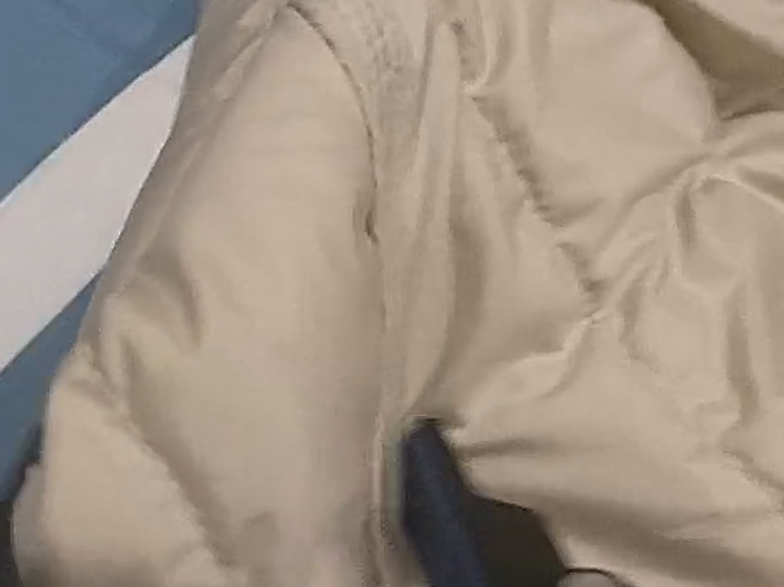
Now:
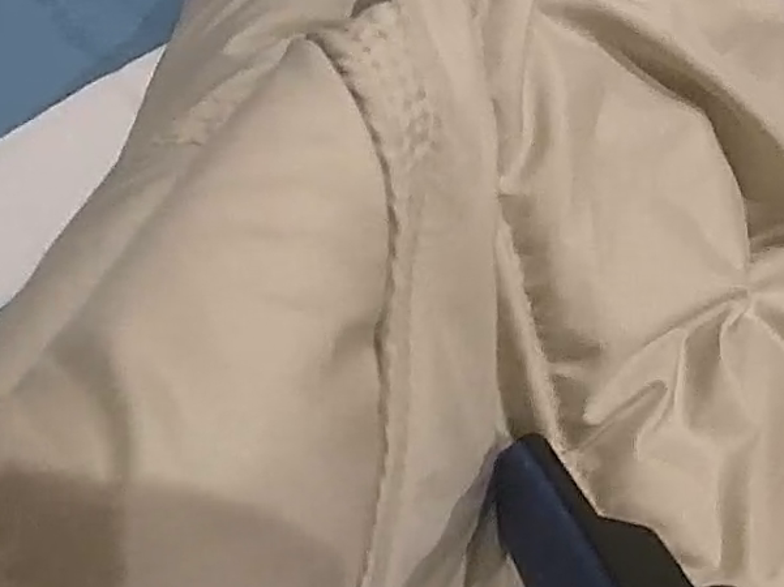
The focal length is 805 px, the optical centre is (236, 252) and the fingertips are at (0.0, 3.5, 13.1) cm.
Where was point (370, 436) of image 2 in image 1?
[376, 308]
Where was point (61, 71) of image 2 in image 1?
[98, 73]
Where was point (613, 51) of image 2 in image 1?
out of view
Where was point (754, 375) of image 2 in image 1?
[737, 227]
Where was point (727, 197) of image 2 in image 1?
[685, 76]
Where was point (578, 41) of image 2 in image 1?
out of view
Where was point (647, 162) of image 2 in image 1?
[603, 57]
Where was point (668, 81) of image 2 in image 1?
out of view
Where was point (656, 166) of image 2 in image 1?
[612, 59]
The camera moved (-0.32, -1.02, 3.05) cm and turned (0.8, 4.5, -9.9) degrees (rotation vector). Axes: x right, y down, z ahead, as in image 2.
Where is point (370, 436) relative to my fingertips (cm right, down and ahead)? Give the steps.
Match in image 1: (376, 308)
Lens distortion: small
Without the rotation = (376, 308) rotated by (-0.8, -4.5, 9.9) degrees = (300, 336)
Disparity in y = 336 - 436 = -100 px
Pixels from centre = 336 - 252 = 84 px
Depth = (focal length · move down - pixels from centre · move ahead) / disparity = (805 · (-1.02) - 84 · 3.05) / (-100) = (-821.1 - 256.2) / (-100) = -1077.3 / (-100) = 10.8 cm
Right of the camera = (x - centre x) · depth / focal length = (370 - 236) · 10.8 / 805 = 1.8 cm
Down from the camera = (y - centre y) · depth / focal length = (436 - 252) · 10.8 / 805 = 2.5 cm
From the fingertips = (right, down, depth) - fingertips = (1.8, 2.5, 10.8) - (0.0, 3.5, 13.1) = (1.8, -1.0, -2.3) cm
Would the fingertips close on that exact spot? maybe
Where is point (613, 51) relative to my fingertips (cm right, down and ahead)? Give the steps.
Match in image 1: out of view, so can't triangulate
Depth ≈ 14.2 cm
Right of the camera ≈ 7.4 cm
Down from the camera ≈ -3.9 cm
From the fingertips = (right, down, depth) - fingertips = (7.4, -3.9, 14.2) - (0.0, 3.5, 13.1) = (7.4, -7.4, 1.1) cm
Would the fingertips close on that exact spot? no
